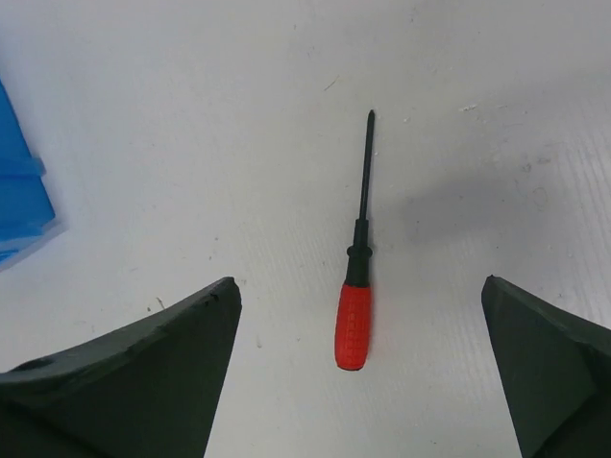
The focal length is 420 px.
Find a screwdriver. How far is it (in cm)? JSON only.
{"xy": [353, 325], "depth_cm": 26.5}
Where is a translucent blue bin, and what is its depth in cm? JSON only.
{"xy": [5, 207], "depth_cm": 34.3}
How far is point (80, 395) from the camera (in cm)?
6.6
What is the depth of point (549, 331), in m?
0.095
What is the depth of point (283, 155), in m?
0.288
